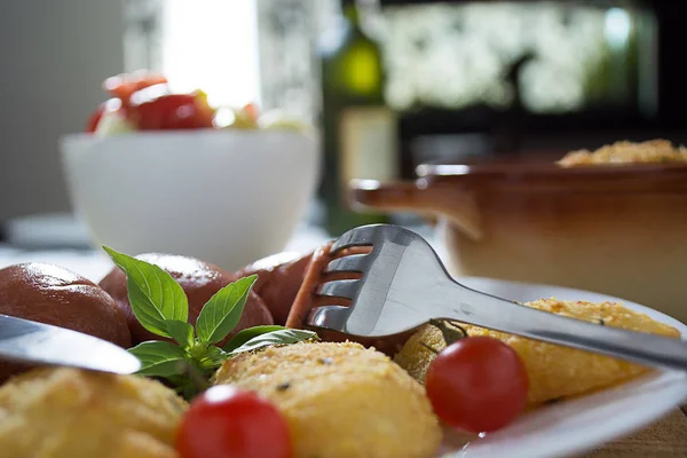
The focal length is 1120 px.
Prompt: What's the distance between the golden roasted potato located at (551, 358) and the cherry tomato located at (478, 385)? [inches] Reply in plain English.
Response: In the real scene, the golden roasted potato located at (551, 358) and the cherry tomato located at (478, 385) are separated by 1 inch, point to point.

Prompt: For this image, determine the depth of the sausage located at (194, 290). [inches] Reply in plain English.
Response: The sausage located at (194, 290) is at a depth of 15 inches.

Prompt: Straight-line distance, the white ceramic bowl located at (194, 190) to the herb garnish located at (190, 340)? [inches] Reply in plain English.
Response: Measured point to point, the white ceramic bowl located at (194, 190) and the herb garnish located at (190, 340) are 11 inches apart.

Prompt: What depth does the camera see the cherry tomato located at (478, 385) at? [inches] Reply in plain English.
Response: Looking through the camera, the cherry tomato located at (478, 385) is about 12 inches away.

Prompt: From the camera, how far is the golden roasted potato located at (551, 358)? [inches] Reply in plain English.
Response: Measured from the camera, the golden roasted potato located at (551, 358) is 12 inches away.

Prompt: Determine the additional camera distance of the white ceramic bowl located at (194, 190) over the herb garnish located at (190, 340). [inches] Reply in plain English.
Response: From the viewpoint, the white ceramic bowl located at (194, 190) is farther than the herb garnish located at (190, 340) by approximately 10 inches.

